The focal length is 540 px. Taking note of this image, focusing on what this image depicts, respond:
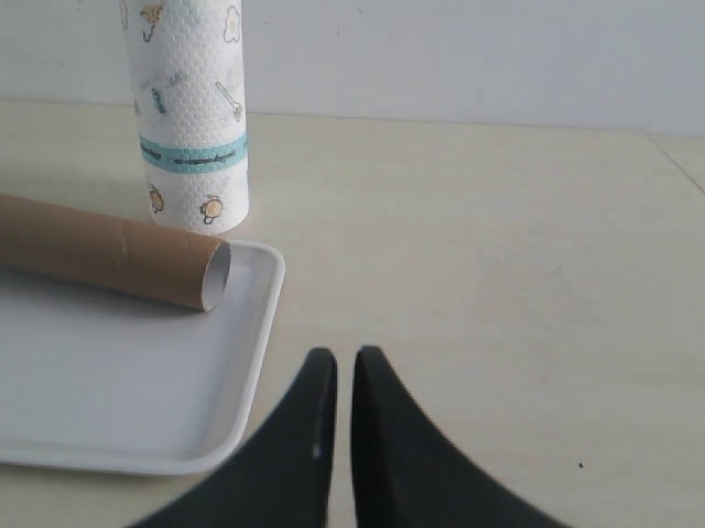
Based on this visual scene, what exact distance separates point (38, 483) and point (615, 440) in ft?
0.999

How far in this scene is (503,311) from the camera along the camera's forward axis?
39.0cm

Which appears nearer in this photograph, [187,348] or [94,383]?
[94,383]

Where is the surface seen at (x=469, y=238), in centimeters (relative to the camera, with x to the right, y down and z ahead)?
(10.2, -0.3, 46.6)

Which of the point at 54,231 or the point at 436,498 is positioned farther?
the point at 54,231

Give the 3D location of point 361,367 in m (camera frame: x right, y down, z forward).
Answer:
(0.002, 0.025, 0.106)

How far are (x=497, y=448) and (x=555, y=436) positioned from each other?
0.036 meters

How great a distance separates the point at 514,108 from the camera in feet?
2.143

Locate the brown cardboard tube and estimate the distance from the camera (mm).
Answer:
(105, 249), 357 mm

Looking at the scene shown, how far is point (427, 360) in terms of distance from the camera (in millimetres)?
349

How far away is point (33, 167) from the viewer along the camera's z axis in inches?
21.08

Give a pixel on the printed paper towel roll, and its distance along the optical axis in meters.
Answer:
(188, 110), 0.389 meters

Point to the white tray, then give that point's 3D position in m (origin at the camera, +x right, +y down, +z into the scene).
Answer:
[111,385], at (-0.140, 0.085, 0.321)

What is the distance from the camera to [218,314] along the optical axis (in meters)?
0.375

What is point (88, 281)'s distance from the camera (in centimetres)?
37.0

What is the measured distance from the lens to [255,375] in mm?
328

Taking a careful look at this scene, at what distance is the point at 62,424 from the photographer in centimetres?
29.9

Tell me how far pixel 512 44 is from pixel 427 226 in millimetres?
267

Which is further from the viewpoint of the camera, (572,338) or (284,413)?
(572,338)

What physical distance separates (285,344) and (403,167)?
27.6 cm
